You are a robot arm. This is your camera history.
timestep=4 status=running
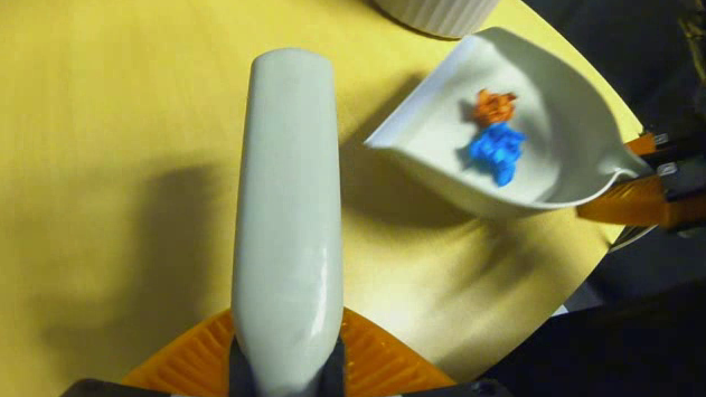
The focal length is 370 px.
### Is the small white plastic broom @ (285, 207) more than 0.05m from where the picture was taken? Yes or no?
Yes

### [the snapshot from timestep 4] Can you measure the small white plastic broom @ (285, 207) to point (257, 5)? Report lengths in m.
0.319m

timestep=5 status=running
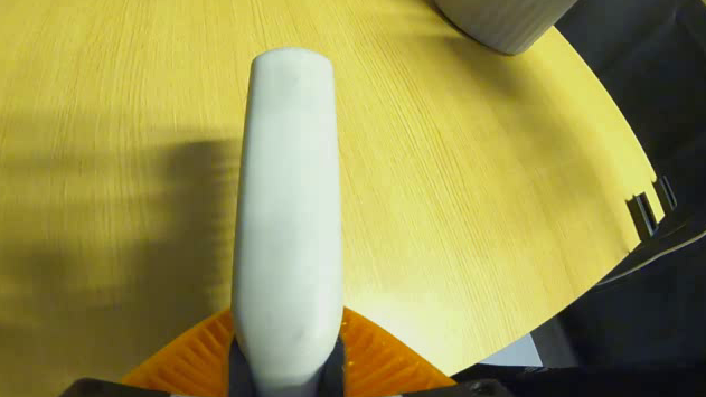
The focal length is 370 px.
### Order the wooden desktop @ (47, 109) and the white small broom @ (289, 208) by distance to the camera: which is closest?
The white small broom

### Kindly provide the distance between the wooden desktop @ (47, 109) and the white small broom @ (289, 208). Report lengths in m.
0.249m

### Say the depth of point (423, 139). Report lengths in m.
0.320m

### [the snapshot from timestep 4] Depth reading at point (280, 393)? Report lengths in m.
0.097m

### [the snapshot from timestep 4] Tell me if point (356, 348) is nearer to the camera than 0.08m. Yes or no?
No

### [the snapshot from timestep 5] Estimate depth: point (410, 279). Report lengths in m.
0.258m

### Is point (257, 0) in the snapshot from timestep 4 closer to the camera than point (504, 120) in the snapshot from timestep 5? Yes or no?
Yes

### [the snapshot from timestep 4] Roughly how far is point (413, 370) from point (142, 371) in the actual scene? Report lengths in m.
0.083m

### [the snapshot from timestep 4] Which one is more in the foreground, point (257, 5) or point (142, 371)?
Point (142, 371)

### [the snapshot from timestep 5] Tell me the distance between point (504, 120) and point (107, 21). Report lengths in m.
0.449m

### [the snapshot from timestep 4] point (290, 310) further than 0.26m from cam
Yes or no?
No

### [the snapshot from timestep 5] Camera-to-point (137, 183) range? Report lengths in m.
0.213m

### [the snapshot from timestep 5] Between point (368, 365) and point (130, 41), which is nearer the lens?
Point (368, 365)

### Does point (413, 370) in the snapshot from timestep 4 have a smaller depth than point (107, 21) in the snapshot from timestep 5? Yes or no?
Yes

